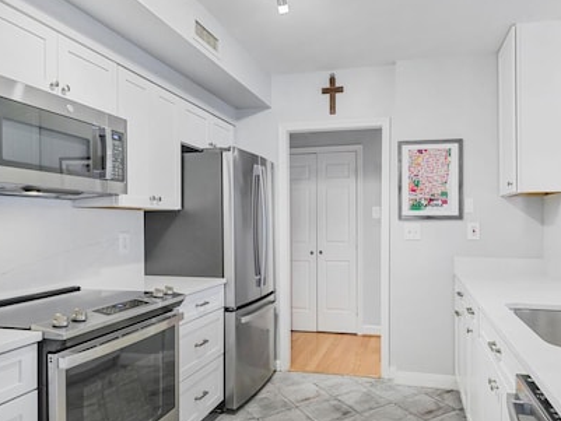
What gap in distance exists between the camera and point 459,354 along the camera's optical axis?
275 centimetres

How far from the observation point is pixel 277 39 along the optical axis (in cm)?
304

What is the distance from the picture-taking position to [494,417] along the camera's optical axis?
1.51 metres

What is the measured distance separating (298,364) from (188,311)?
67.5 inches

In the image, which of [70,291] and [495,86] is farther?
[495,86]

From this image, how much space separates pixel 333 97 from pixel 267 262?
4.87 feet

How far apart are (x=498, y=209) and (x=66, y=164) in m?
2.82

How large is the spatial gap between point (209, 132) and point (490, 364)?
2.50m

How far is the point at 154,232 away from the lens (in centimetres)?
293

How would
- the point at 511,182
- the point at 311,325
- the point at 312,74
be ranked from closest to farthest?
the point at 511,182 → the point at 312,74 → the point at 311,325

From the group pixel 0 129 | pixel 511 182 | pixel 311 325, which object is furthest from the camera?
pixel 311 325

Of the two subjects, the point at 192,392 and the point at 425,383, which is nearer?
the point at 192,392

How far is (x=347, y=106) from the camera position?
353cm

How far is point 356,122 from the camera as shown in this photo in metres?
3.48

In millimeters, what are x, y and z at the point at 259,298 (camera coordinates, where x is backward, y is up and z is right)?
(-3125, -668, -147)

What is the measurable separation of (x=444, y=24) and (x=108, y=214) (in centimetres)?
243

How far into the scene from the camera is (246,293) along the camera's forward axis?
292 cm

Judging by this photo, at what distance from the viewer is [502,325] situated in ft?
4.64

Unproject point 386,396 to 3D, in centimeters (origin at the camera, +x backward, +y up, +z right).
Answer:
(-292, -137, 78)

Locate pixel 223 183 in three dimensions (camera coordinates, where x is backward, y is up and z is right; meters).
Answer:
(-2.81, 0.17, -0.37)

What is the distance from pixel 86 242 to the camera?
95.0 inches

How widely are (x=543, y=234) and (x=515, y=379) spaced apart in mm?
2164

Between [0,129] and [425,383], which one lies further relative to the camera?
[425,383]
